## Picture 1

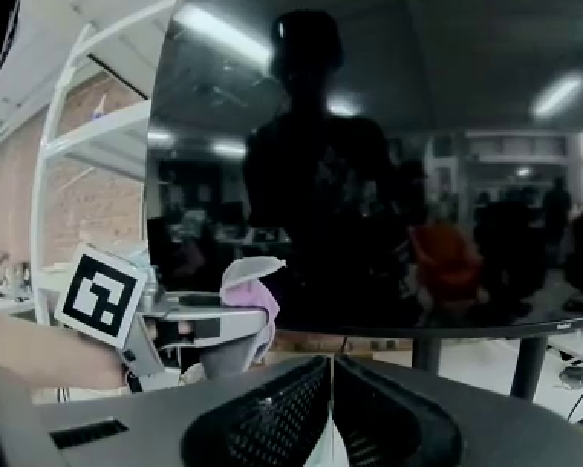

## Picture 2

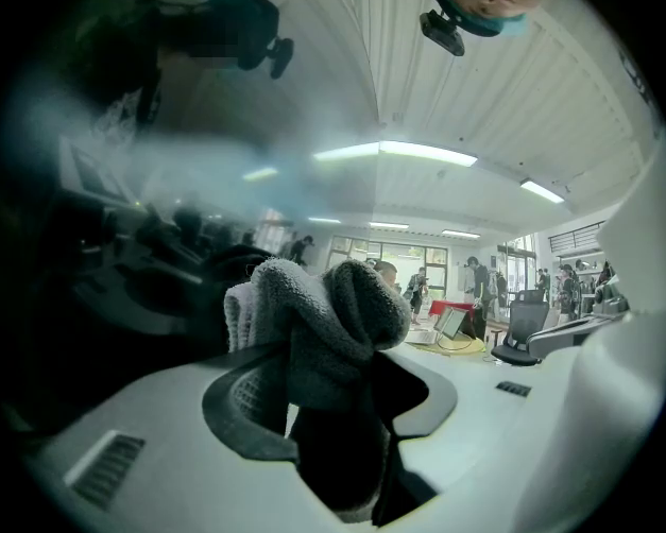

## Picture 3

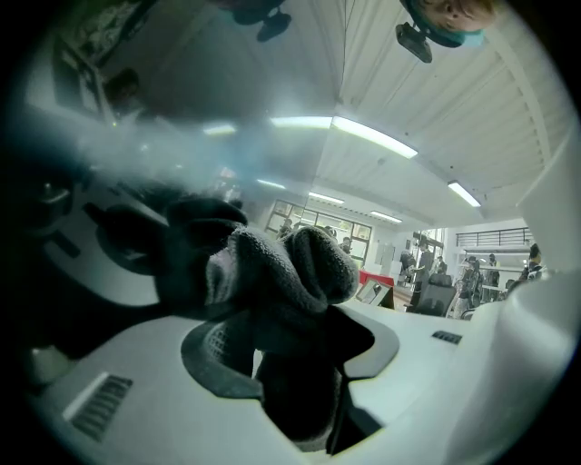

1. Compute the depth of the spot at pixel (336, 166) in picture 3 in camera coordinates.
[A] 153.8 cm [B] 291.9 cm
[B]
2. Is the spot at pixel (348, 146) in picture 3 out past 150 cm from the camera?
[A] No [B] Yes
[B]
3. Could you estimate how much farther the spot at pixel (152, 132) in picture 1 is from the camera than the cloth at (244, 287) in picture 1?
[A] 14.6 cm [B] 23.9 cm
[A]
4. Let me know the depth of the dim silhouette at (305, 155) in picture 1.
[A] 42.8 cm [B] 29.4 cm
[B]
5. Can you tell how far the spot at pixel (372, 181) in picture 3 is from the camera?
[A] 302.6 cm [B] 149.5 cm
[A]
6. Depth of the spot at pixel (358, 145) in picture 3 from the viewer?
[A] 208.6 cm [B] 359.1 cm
[A]
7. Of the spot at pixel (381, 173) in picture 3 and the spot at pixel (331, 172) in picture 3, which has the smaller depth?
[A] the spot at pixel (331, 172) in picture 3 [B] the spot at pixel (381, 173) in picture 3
[B]
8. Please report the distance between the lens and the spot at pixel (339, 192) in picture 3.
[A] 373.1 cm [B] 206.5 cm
[A]
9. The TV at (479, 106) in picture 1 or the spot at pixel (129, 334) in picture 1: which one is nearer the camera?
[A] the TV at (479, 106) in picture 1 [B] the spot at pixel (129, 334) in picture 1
[B]
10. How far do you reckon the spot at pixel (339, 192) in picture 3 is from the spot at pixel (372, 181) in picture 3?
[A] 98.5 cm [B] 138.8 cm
[A]
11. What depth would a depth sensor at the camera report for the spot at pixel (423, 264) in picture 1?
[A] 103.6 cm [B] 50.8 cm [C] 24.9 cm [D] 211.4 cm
[C]
